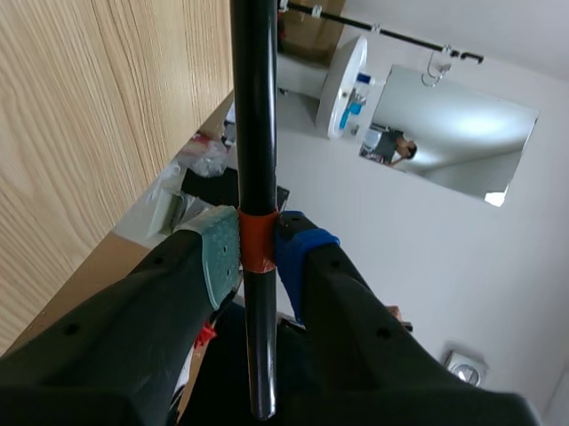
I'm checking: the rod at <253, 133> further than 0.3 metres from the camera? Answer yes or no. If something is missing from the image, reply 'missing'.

No

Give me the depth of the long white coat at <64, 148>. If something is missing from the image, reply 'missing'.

missing

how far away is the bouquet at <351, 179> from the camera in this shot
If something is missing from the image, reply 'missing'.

missing

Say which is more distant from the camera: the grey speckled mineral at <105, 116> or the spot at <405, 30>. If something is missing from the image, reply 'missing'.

missing

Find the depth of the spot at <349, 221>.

2.25 metres

